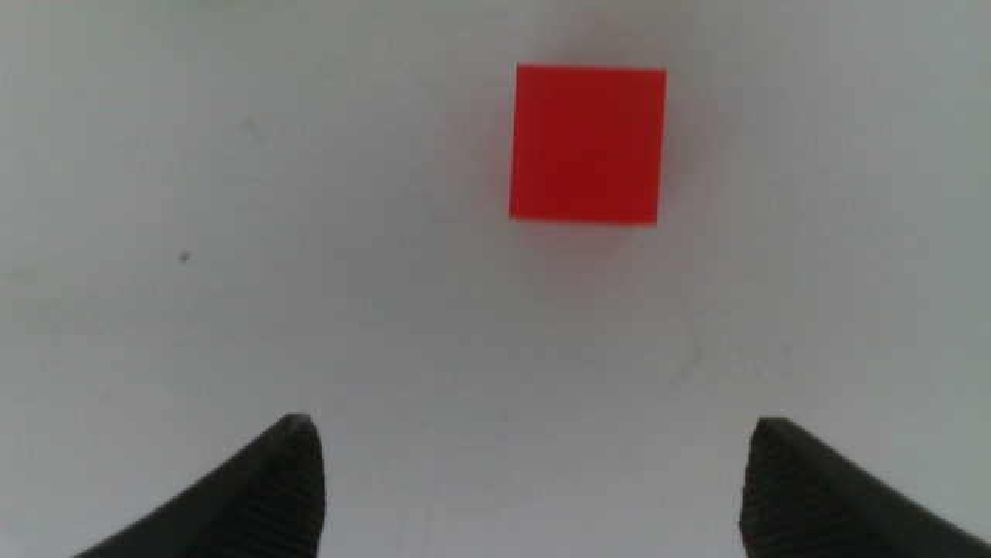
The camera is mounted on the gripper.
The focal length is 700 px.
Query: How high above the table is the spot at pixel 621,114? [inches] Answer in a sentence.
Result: It's 2.0 inches up.
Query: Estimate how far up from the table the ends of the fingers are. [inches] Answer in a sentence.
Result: The tips are 6.5 inches up.
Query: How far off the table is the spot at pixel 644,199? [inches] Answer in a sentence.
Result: Its height is 2.0 inches.
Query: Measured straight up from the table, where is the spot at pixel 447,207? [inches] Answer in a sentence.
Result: Its height is 0.0 inches.
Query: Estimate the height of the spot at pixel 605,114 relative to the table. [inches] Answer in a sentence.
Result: It's 2.0 inches up.
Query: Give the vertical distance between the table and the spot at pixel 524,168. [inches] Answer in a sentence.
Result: It's 2.0 inches up.
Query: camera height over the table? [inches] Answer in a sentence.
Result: It's 11.1 inches up.
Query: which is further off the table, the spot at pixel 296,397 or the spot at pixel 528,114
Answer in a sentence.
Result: It's the spot at pixel 528,114.
